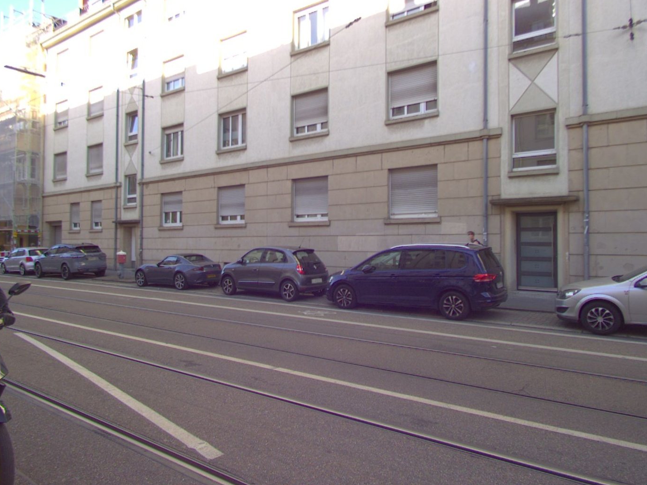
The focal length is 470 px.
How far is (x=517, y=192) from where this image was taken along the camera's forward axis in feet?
44.8

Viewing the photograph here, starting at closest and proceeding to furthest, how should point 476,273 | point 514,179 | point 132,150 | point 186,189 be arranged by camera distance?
point 476,273
point 514,179
point 186,189
point 132,150

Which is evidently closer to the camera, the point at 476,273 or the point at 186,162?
the point at 476,273

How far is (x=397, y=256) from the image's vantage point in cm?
1296

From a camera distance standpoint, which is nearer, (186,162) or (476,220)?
(476,220)

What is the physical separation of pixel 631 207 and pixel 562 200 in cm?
151

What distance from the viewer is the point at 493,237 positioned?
550 inches

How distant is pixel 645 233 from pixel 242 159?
1396 cm

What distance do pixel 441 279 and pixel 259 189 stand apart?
1031 cm

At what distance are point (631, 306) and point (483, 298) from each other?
2548 mm

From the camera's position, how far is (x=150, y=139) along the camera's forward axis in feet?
76.4

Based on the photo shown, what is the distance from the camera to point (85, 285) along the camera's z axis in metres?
18.6

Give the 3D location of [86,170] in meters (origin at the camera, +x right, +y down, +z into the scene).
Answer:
(-14.12, -4.18, 26.87)

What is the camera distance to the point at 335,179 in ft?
55.7

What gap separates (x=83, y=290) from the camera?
16.1 metres

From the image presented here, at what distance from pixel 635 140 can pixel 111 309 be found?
13.4 m

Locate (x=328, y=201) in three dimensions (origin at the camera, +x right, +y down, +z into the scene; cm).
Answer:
(14, -146, 1718)

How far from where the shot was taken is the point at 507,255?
543 inches

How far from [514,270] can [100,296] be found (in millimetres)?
12020

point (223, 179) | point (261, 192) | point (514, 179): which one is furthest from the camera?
point (223, 179)

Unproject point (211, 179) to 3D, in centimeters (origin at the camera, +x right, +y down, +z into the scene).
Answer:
(-501, -273, 2064)

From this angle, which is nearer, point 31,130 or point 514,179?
point 514,179

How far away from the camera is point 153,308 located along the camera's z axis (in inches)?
430
